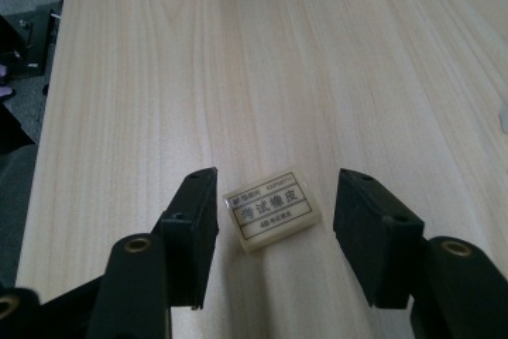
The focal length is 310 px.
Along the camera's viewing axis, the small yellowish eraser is 11.6 cm out.
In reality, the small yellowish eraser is 3.1 cm wide.
